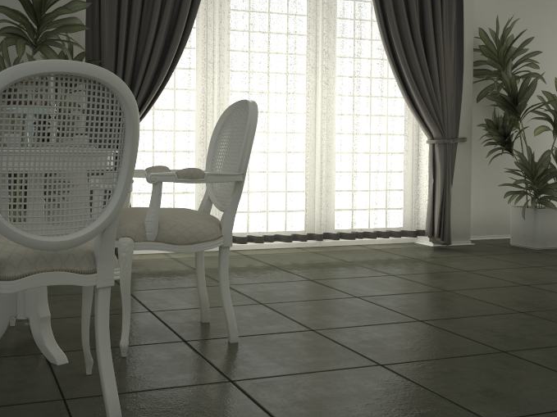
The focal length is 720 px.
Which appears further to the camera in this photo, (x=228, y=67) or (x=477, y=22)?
(x=477, y=22)

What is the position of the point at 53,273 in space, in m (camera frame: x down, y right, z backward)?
(0.19, -0.64, -2.05)

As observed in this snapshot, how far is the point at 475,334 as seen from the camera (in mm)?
3375

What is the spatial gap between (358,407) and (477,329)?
1.28 meters

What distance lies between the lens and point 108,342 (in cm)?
217

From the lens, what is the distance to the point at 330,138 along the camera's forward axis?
6.09m

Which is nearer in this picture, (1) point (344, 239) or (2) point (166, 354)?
(2) point (166, 354)

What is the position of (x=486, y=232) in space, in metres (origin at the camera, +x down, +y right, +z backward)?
(0.23, 2.01, -7.20)

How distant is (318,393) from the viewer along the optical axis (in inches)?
98.6

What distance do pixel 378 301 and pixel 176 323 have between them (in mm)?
1212

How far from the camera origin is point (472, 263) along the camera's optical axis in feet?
18.3

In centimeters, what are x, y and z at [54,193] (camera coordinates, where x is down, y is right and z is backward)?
(-10, -157, -498)

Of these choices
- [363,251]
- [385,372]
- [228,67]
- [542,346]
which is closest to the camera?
[385,372]

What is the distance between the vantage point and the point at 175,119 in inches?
218

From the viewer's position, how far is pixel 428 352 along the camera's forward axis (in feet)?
10.0

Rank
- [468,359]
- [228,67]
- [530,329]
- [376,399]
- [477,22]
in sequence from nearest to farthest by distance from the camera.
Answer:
[376,399]
[468,359]
[530,329]
[228,67]
[477,22]

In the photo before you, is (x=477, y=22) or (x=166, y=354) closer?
(x=166, y=354)

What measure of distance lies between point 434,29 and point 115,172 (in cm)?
469

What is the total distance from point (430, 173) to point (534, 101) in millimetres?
1803

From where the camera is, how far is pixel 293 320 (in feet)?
11.7

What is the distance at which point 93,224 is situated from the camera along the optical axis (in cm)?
206

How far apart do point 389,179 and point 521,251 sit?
1.28 meters

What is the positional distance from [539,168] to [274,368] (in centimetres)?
437
